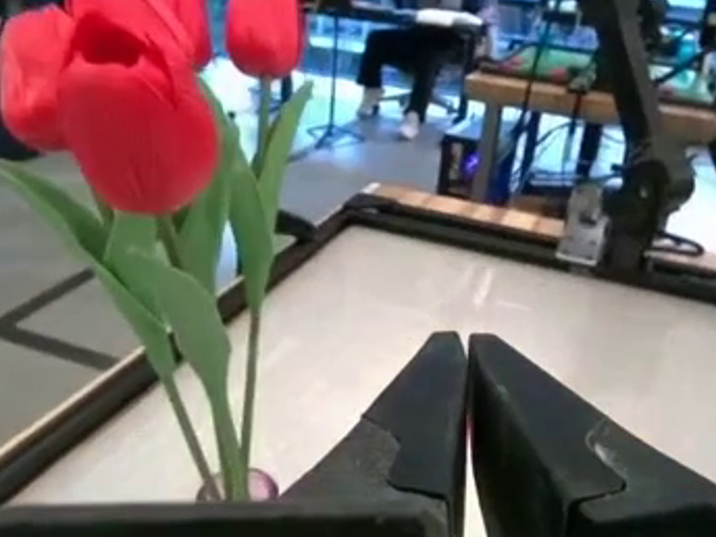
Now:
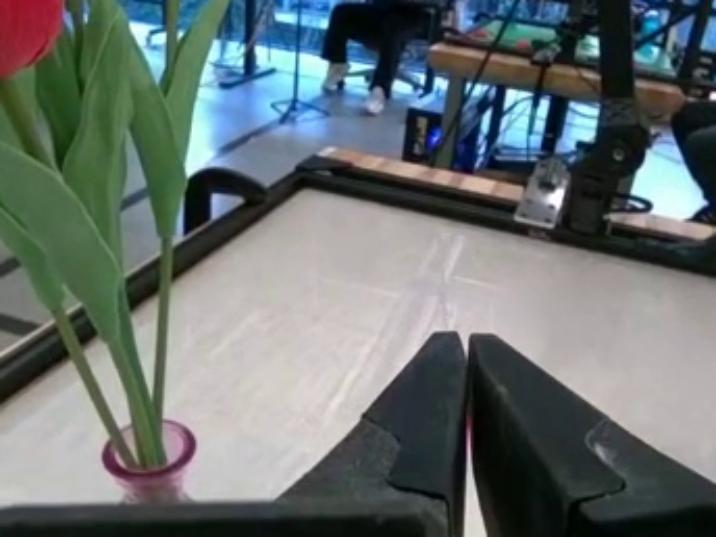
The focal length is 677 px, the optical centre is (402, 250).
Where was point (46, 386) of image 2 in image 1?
[125, 423]
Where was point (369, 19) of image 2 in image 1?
[404, 45]
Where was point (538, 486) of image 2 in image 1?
on the gripper
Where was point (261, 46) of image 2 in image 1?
[296, 72]
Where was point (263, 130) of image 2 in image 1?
[299, 155]
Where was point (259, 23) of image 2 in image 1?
hidden
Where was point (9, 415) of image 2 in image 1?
[91, 452]
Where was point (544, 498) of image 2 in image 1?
on the gripper
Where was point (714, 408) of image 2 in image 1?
out of view
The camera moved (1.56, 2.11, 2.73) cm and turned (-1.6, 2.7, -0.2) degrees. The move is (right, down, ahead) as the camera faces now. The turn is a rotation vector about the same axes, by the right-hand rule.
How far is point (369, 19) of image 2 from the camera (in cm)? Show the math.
Match in image 1: (404, 45)
Lens distortion: small
Corrected for the turn = (404, 45) rotated by (1.6, -2.7, 0.2) degrees = (373, 24)
Shift in y = 24 − 19 = 5 px, too small to triangulate
Depth ≈ 395.4 cm
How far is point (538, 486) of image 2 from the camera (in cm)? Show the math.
Match in image 1: it moves with the camera, so can't triangulate
Depth ≈ 6.7 cm
